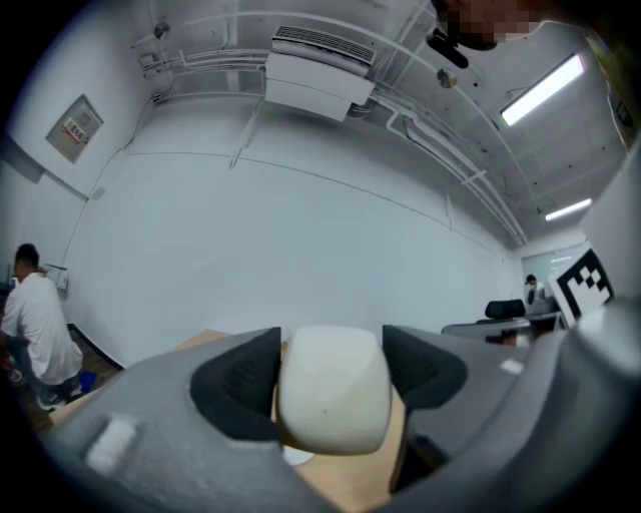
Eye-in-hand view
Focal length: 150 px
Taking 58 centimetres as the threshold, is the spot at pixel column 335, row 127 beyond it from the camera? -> Yes.
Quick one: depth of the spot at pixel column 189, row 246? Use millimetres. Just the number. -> 824
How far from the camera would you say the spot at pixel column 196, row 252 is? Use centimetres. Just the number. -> 83.4
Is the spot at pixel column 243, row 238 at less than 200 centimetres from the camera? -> Yes.
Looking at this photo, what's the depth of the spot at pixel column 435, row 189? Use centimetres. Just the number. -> 169.6
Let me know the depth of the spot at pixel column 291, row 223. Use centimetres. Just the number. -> 105.5
